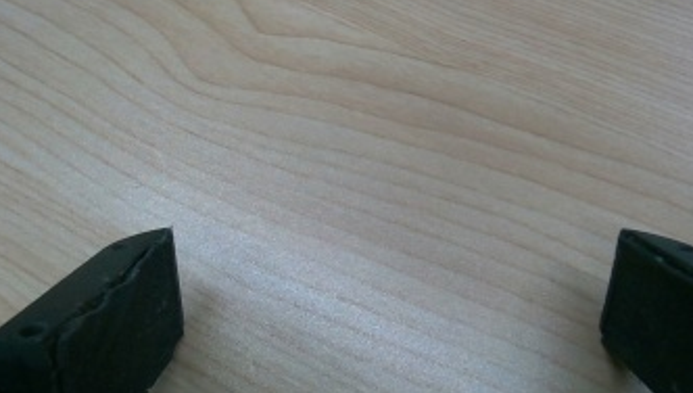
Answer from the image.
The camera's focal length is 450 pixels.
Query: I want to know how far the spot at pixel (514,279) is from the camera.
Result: That's 10.1 centimetres.
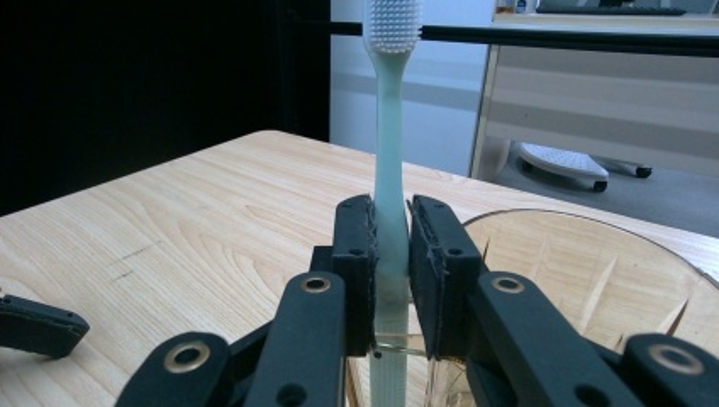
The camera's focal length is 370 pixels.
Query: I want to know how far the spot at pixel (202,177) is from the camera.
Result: That's 40.4 centimetres.
